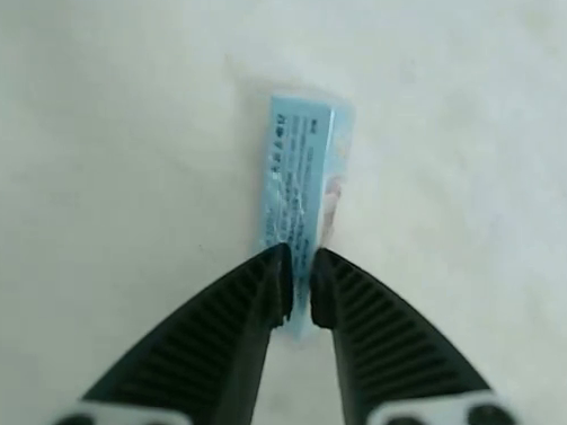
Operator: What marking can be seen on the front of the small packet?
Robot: It has lines of small dark printed text.
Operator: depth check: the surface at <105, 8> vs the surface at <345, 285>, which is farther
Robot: surface at <105, 8>
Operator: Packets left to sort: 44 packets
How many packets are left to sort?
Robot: There are 44 packets left to sort.
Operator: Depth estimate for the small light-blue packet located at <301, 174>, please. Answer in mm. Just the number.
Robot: 134
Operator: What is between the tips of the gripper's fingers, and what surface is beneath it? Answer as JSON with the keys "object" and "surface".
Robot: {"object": "light-blue packet", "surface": "whitish surface"}
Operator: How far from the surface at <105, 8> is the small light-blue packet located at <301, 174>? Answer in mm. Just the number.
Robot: 68
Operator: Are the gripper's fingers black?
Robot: Yes, they are black.
